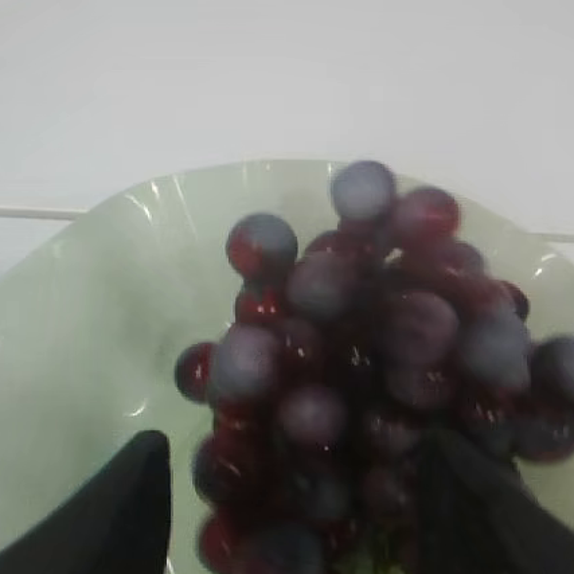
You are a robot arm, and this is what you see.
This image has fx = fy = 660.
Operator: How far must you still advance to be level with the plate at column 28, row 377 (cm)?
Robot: 7.4 centimeters
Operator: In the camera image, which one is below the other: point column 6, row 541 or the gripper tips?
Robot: point column 6, row 541
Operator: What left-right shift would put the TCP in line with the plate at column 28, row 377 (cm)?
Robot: left 7.8 centimeters
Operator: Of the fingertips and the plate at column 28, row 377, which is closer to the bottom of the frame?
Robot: the fingertips
